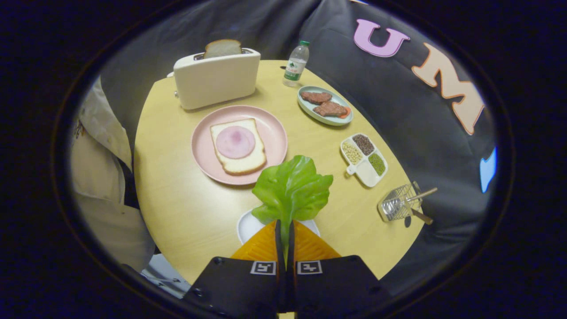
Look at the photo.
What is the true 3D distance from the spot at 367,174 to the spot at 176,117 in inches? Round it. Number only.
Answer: 21
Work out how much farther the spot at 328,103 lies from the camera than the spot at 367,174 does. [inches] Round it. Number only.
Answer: 3
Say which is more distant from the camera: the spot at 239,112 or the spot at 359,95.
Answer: spot at 359,95
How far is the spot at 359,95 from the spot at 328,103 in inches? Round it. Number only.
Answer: 11
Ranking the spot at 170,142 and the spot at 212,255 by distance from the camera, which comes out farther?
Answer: spot at 170,142
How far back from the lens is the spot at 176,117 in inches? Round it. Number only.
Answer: 11
